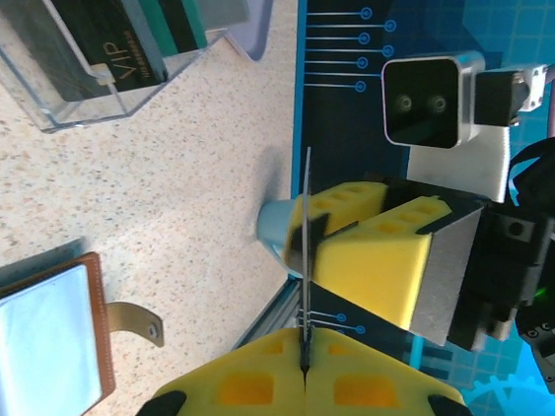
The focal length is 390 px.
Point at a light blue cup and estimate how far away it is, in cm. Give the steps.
Pixel: (275, 214)
Opposite edges: (274, 201), (279, 262)
Apparent span = √((279 - 274)² + (262 - 201)²) = 61 px
Actual span ≈ 8.5 cm
Depth = focal length · actual span / apparent span = 390 · 8.5 / 61 = 54.3 cm
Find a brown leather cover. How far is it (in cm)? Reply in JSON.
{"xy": [89, 259], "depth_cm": 23.2}
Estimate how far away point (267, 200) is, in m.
0.543
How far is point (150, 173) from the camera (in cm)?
29.5
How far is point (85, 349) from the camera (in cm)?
23.5
